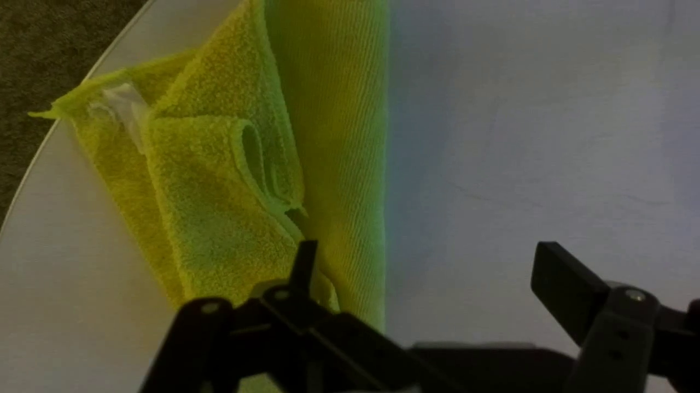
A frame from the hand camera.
As far as I can tell, point (419, 73) is 7.7 inches from the camera.
Going straight from point (407, 193) to point (657, 114) covers 5.0 inches.
The depth of point (226, 48) is 6.7 inches.
Of the two, point (407, 193) and point (220, 215), the one nearest the camera is point (220, 215).
